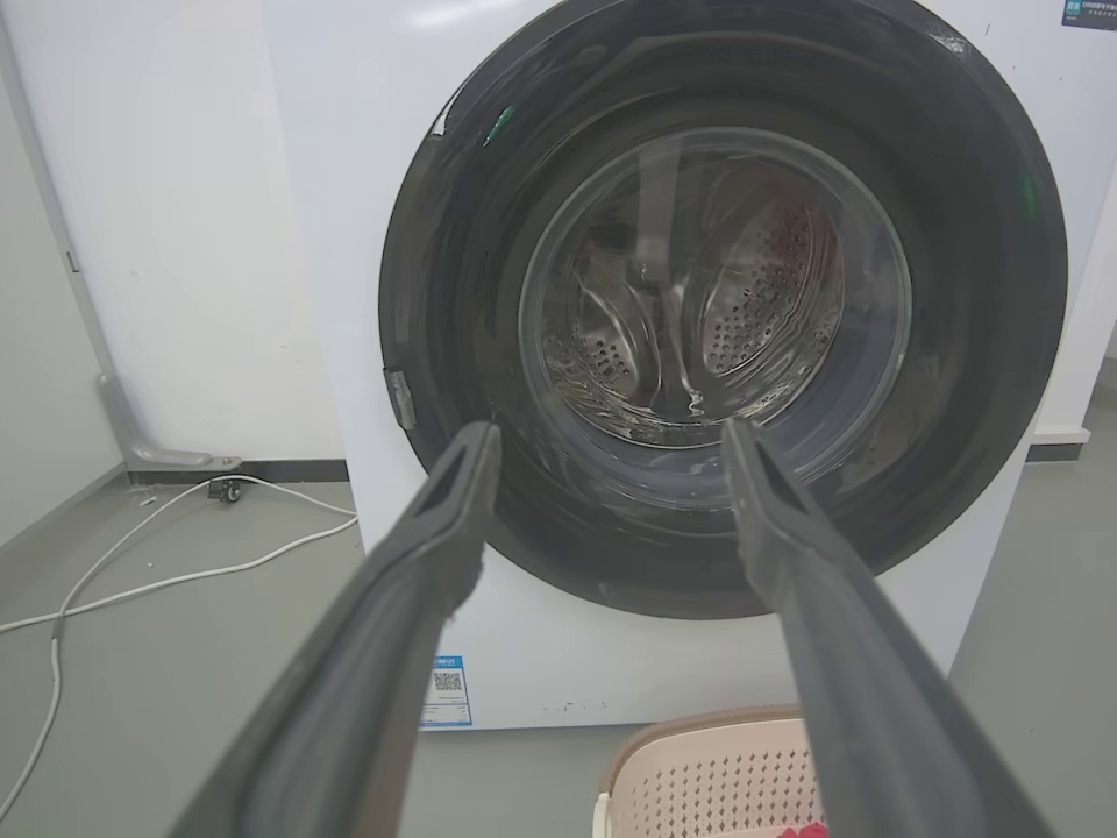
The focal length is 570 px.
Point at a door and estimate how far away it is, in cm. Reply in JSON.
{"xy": [987, 233], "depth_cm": 38.7}
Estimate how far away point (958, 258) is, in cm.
40.1
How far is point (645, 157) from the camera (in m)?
0.410
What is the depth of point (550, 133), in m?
0.373
